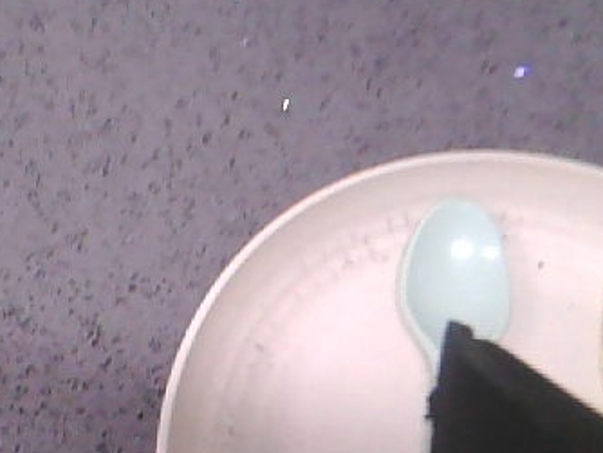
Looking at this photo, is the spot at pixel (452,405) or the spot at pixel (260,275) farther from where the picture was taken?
the spot at pixel (260,275)
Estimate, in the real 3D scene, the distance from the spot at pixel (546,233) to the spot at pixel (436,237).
0.04 m
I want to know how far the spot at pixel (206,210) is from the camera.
0.31 m
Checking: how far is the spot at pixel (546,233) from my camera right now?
0.30 m
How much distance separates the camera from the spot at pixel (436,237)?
0.29 m
